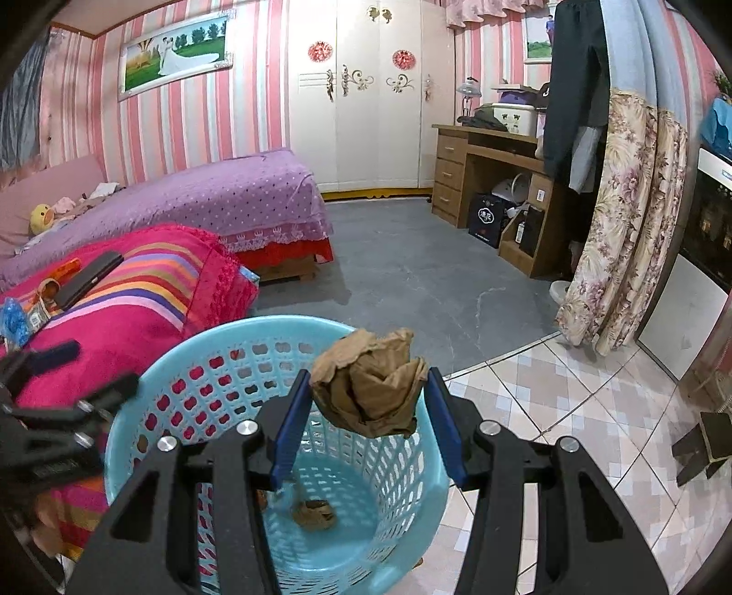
Depth estimate for the blue basket near <137, 412>, please. Measure in cm. Leave out the unit.
15.7
